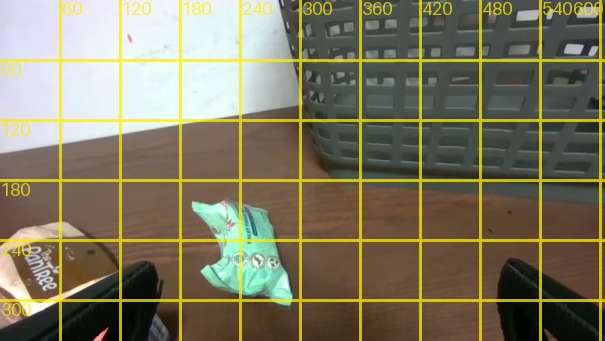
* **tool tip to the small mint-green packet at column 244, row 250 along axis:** 5.4 in
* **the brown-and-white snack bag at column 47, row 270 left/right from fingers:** left by 9.2 in
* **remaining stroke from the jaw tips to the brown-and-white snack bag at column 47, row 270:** 5.4 in
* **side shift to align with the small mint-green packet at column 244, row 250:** left by 2.0 in
